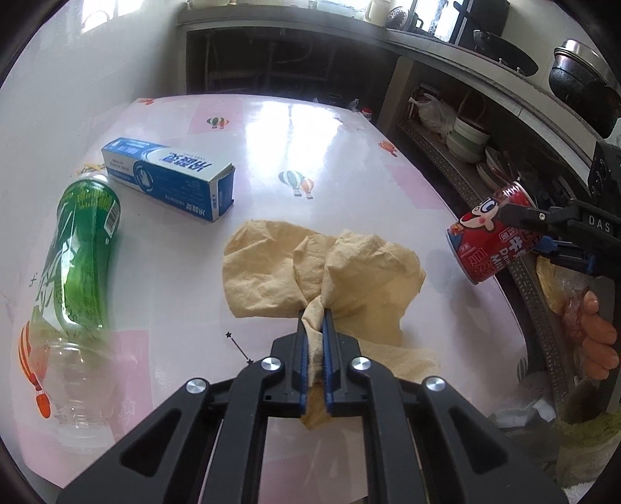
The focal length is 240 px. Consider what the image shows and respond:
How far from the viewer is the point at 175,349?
0.140m

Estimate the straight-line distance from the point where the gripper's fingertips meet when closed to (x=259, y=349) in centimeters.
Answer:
5.1

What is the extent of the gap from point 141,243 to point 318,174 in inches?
8.57

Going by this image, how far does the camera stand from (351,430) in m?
0.130

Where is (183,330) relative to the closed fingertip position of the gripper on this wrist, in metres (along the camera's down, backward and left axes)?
(0.016, -0.019, 0.093)

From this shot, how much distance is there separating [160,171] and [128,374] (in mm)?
177

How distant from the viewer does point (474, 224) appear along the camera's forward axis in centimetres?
18.2

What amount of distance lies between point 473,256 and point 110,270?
336 millimetres

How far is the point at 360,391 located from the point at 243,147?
0.321 m

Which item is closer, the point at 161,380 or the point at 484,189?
the point at 161,380

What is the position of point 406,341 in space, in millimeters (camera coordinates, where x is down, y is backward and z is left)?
(67, -177, -78)

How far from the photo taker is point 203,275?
0.588ft

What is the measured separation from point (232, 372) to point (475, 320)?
0.232 metres

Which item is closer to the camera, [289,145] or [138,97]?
[289,145]

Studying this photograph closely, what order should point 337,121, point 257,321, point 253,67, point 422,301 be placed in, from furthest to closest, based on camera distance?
1. point 253,67
2. point 337,121
3. point 422,301
4. point 257,321

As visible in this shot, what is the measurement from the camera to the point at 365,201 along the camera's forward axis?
0.270 metres

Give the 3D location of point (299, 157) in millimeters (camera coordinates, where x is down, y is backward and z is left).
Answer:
(-139, -302, 15)

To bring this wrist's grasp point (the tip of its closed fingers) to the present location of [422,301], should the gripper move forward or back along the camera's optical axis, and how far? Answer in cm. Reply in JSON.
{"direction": "forward", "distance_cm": 7.2}

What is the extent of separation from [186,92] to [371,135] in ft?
3.360

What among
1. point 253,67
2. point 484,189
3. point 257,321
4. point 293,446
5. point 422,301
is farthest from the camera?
point 253,67

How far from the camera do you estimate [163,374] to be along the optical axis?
12.7cm

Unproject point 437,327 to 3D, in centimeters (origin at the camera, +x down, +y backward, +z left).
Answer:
(6.2, -18.9, -11.5)

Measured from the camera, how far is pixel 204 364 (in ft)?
0.458

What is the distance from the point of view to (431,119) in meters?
0.797

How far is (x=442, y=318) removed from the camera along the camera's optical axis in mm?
195

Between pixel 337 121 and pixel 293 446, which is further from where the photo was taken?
pixel 337 121

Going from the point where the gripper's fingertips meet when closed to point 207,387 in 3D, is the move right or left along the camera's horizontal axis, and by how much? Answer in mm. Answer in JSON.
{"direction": "left", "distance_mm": 33}
